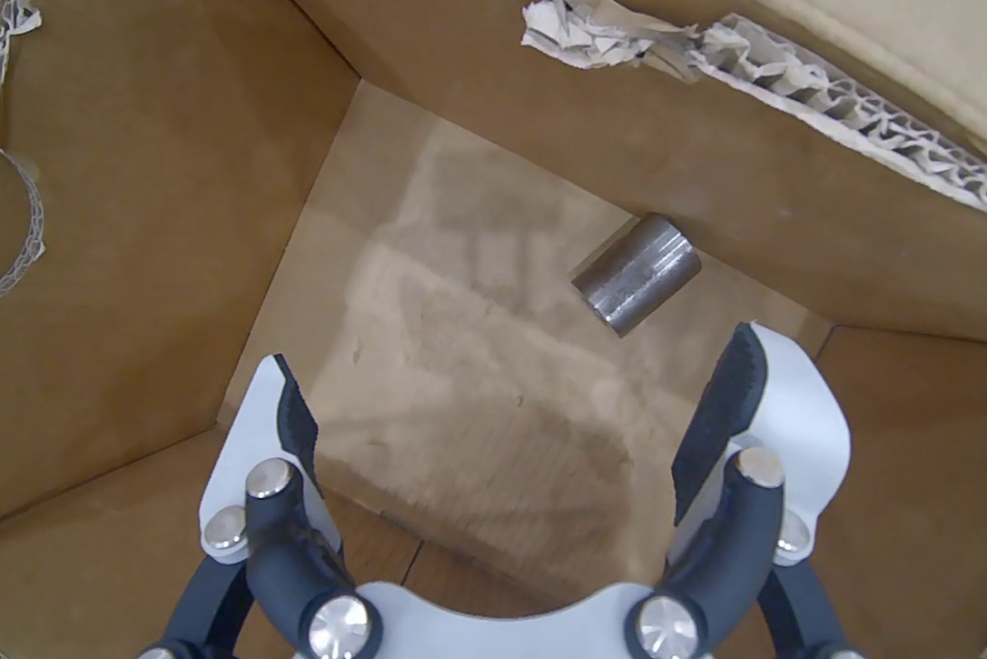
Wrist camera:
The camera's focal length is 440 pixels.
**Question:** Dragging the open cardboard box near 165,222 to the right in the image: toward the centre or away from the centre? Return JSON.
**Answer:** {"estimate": "toward the centre"}

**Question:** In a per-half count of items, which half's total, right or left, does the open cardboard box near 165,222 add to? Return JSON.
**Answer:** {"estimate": "left"}

